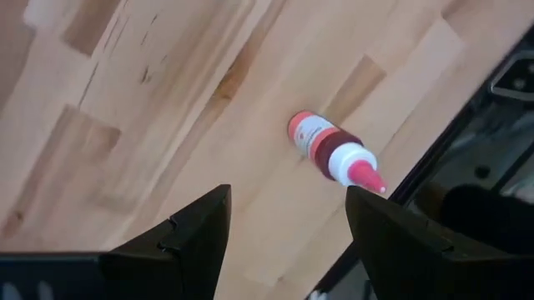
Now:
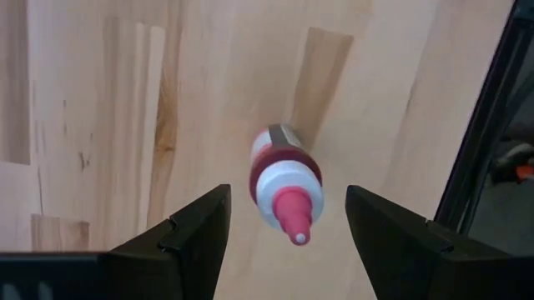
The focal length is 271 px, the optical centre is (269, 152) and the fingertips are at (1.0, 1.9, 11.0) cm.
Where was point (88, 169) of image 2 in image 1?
[146, 84]
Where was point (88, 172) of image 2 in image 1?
[145, 88]
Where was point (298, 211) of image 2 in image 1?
[375, 177]
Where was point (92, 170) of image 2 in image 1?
[149, 87]
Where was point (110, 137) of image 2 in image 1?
[181, 66]
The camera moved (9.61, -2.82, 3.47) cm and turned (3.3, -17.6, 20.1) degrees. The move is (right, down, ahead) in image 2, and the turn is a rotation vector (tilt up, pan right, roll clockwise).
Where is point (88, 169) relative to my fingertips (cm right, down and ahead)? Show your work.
Same point in image 1: (146, 84)
Lens distortion: small
Without the rotation = (146, 84) rotated by (-3.3, 17.6, -20.1) degrees = (224, 134)
Parallax in x = 224 - 88 = 136 px
Pixels from centre = 224 - 269 = -45 px
Depth = (focal length * move right - pixels from centre * move ahead) / parallax = (271 * 9.61 - (-45) * 3.47) / 136 = (2604.31 - (-156.15)) / 136 = 2760.46 / 136 = 20.3 cm
Right of the camera = (x - centre x) * depth / focal length = (88 - 269) * 20.3 / 271 = -13.6 cm
Down from the camera = (y - centre y) * depth / focal length = (169 - 152) * 20.3 / 271 = 1.3 cm
From the fingertips = (right, down, depth) - fingertips = (-13.6, 1.3, 20.3) - (1.0, 1.9, 11.0) = (-14.6, -0.6, 9.3) cm
Between the fingers? no
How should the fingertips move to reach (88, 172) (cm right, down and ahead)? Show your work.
Same point in image 1: (145, 88)
Lens distortion: small
Without the rotation = (145, 88) rotated by (-3.3, 17.6, -20.1) degrees = (225, 137)
Parallax in x = 225 - 88 = 137 px
Pixels from centre = 225 - 269 = -44 px
Depth = (focal length * move right - pixels from centre * move ahead) / parallax = (271 * 9.61 - (-44) * 3.47) / 137 = (2604.31 - (-152.68)) / 137 = 2756.99 / 137 = 20.1 cm
Right of the camera = (x - centre x) * depth / focal length = (88 - 269) * 20.1 / 271 = -13.4 cm
Down from the camera = (y - centre y) * depth / focal length = (172 - 152) * 20.1 / 271 = 1.5 cm
From the fingertips = (right, down, depth) - fingertips = (-13.4, 1.5, 20.1) - (1.0, 1.9, 11.0) = (-14.4, -0.4, 9.1) cm
Between the fingers? no
